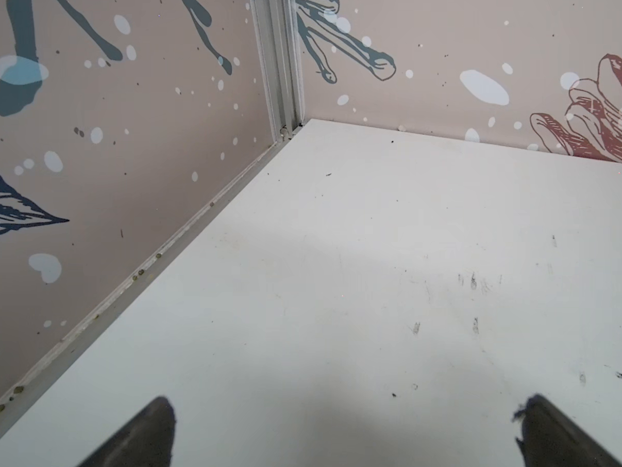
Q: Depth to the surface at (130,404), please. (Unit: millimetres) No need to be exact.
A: It's roughly 219 mm from the lens.
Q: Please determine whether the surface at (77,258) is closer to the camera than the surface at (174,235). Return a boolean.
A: true
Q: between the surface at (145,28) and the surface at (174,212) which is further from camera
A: The surface at (174,212) is further.
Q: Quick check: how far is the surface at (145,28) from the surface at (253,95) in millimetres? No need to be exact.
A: Close to 169 mm.
